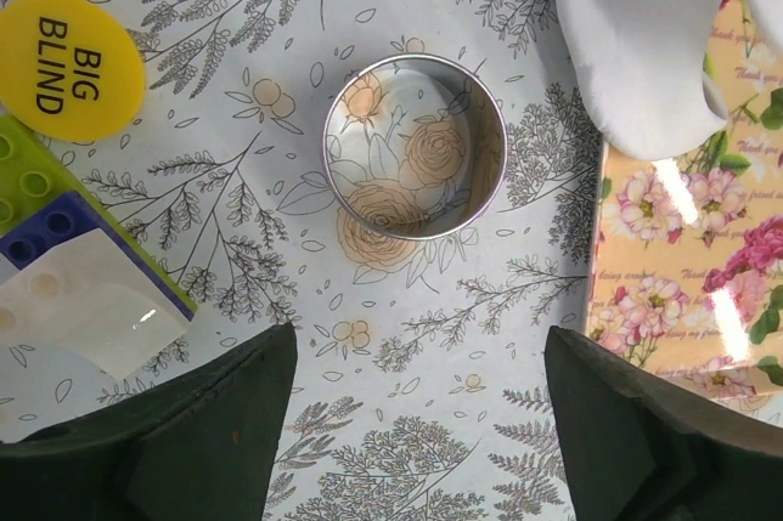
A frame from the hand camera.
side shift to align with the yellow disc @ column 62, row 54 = Left: 13 centimetres.
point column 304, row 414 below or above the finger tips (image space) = Below.
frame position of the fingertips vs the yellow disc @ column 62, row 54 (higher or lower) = Lower.
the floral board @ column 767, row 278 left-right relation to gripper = Right.
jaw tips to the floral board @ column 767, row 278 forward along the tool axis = 10 centimetres.
